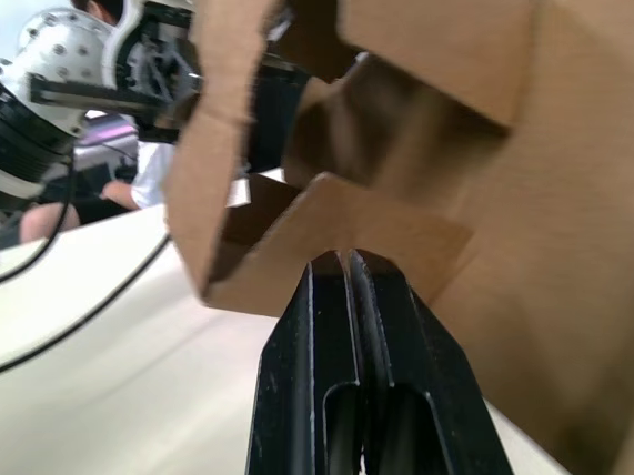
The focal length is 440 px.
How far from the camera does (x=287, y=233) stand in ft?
0.333

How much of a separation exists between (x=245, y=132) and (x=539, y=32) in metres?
0.081

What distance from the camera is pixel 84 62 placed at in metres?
0.240

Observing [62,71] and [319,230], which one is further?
[62,71]

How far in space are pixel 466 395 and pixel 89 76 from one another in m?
0.261

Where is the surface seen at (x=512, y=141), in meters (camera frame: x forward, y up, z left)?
(0.113, 0.025, -0.051)

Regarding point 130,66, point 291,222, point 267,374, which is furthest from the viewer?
point 130,66

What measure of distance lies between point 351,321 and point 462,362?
18 millimetres

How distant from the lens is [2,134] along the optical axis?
241 millimetres

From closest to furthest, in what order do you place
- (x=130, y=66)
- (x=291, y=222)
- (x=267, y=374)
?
(x=267, y=374) → (x=291, y=222) → (x=130, y=66)

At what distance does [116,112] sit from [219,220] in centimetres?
13.3

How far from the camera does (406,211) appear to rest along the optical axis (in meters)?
0.108

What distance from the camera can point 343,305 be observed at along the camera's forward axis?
0.233ft

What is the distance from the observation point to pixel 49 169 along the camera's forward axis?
0.885 feet

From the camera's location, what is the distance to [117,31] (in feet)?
0.656

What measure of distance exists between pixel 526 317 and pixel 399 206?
0.130 feet

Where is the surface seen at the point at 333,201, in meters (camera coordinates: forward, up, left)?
(0.102, 0.008, -0.004)

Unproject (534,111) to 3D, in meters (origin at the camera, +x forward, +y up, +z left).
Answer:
(0.109, 0.032, -0.055)

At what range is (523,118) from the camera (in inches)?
4.37

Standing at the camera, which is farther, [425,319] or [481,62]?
[481,62]

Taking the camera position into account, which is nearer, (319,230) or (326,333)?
(326,333)

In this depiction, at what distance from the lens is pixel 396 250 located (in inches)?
4.40

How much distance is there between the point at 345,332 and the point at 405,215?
5.0 centimetres
